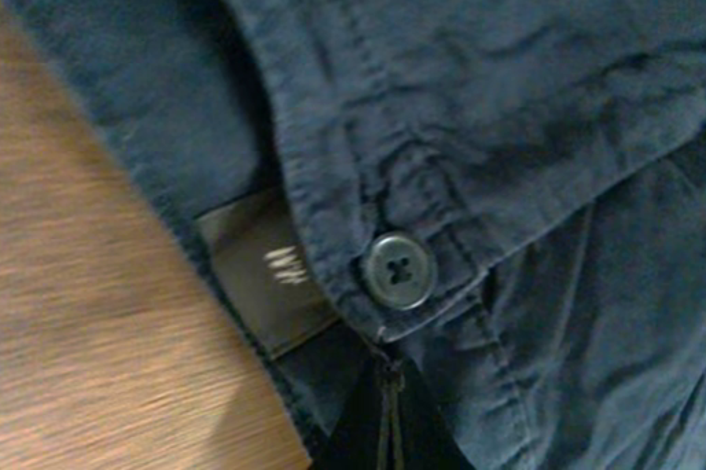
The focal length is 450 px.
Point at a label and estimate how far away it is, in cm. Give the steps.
Position in the image: (264, 272)
Edges: (234, 201), (299, 345)
Span in the image = √((299 - 234)² + (345 - 201)²) = 158 px
Real span ≈ 3.7 cm
Distance from the camera = focal length × real span / span in the image = 450 × 3.7 / 158 = 10.5 cm
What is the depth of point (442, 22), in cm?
12.3
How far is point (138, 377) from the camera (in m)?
0.099
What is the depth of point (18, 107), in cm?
8.4
